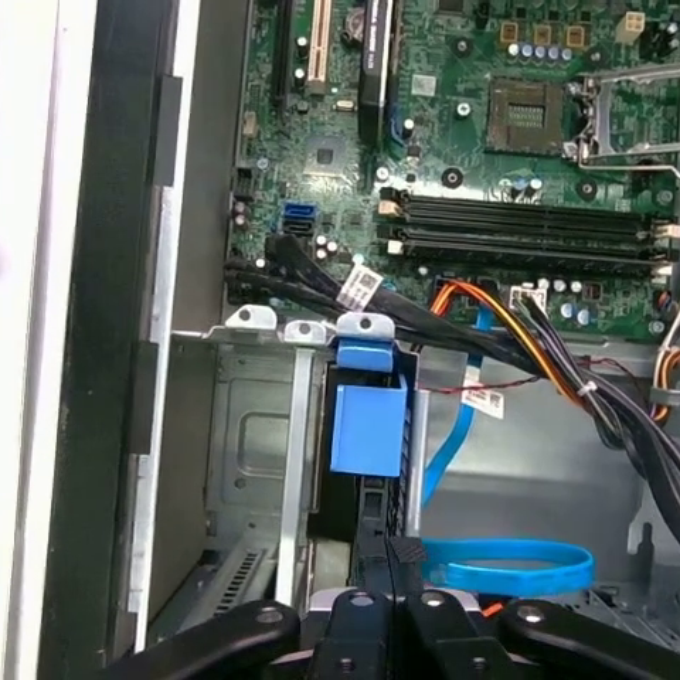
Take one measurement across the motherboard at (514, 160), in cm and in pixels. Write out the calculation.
Real span ≈ 23.8 cm
Endpoints: (240, 143), (671, 171)
Apparent span = √((671 − 240)² + (171 − 143)²) = 432 px
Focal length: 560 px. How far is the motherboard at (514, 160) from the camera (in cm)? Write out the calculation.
Distance = focal length × real span ÷ apparent span = 560 × 23.8 ÷ 432 = 30.9 cm
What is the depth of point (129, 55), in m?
0.15
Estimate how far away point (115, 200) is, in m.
0.15
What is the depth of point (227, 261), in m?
0.28
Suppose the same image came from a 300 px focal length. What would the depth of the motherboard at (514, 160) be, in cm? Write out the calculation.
Distance = focal length × real span ÷ apparent span = 300 × 23.8 ÷ 432 = 16.5 cm
